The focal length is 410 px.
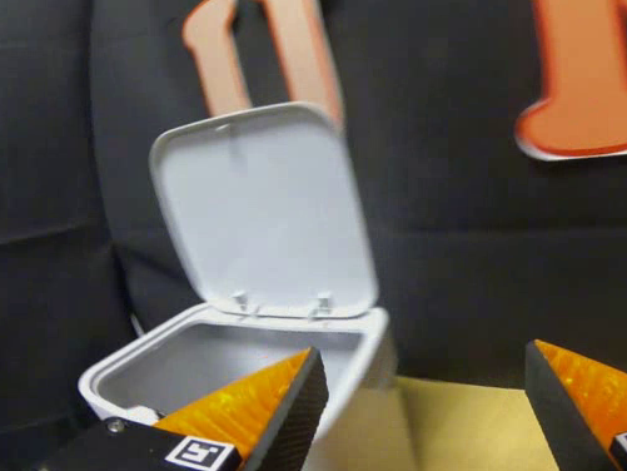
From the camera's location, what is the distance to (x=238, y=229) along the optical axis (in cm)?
45.3

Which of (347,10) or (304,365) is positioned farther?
(347,10)

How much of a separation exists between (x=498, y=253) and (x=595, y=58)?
25.4cm

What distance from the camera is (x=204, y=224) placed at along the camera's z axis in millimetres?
466

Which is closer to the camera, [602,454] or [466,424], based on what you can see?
[602,454]

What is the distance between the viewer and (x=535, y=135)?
33.2cm

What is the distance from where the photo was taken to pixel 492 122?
0.350m

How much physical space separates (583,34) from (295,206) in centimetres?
34.4

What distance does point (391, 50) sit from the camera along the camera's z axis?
14.71 inches

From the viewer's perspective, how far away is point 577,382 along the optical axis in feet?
0.322

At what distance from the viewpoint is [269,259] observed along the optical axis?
456 mm

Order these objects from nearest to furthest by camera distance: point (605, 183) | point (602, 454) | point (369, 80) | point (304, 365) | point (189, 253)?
point (602, 454) < point (304, 365) < point (605, 183) < point (369, 80) < point (189, 253)

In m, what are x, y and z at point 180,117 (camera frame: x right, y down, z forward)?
(-0.251, -0.229, 0.679)

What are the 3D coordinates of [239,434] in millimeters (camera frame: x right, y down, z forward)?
(-24, 63, 100)

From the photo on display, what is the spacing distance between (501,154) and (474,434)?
0.467 meters

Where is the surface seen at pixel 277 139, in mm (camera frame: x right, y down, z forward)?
(-38, -104, 386)

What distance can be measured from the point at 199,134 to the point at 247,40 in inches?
8.03

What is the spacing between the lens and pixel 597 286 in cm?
36.6

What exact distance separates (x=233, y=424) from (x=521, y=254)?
382 mm

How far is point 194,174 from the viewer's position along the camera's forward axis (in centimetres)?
43.7

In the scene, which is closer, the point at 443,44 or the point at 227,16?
the point at 443,44

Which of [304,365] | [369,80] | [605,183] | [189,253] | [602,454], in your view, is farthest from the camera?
[189,253]

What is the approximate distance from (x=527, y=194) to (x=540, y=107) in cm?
10.3
